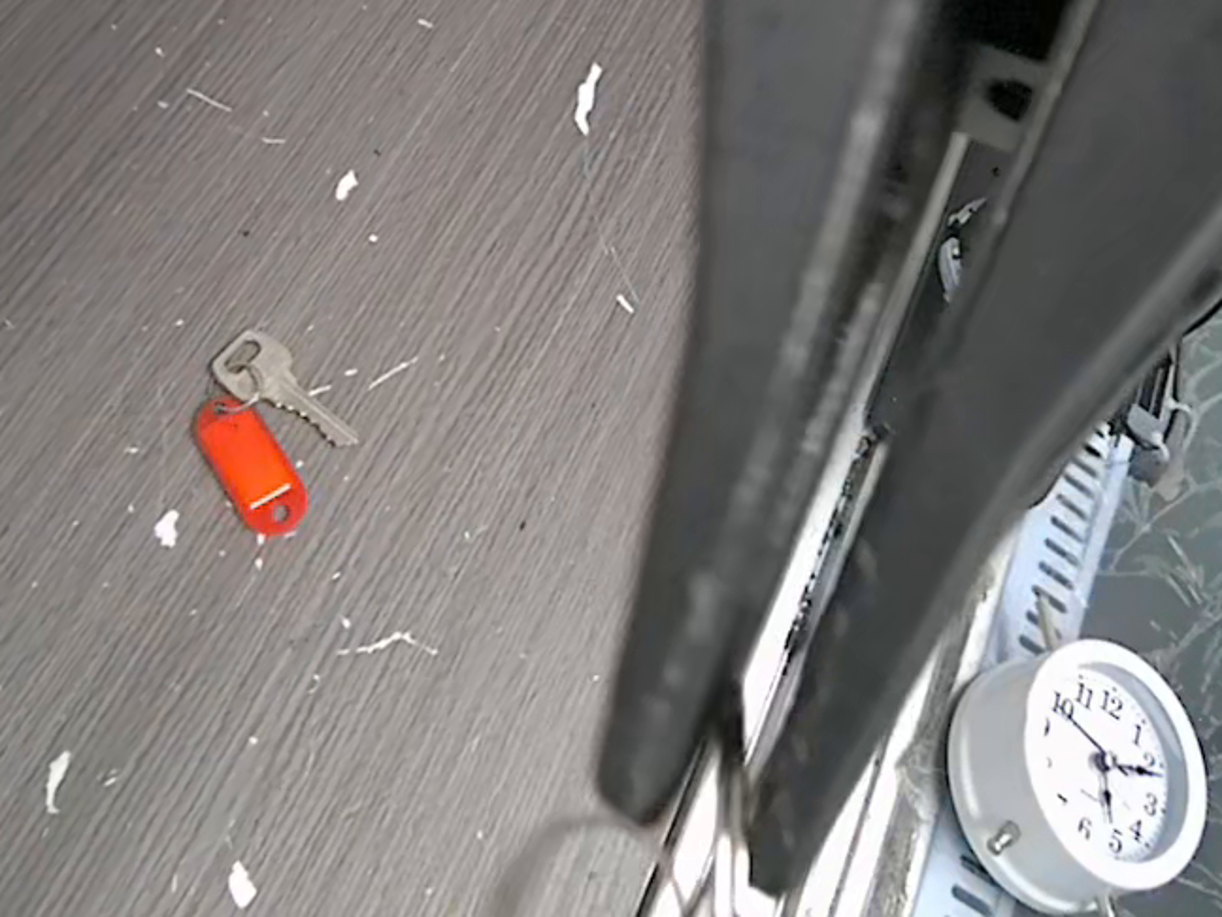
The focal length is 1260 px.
> To push the silver key @ (247,368) off the farther of the photo's left and right edges, which side of it do I poke, right or left?
Left
> If a spotlight crossed the photo starting at the left edge, would it light the silver key @ (247,368) before or after lighting the centre?
Before
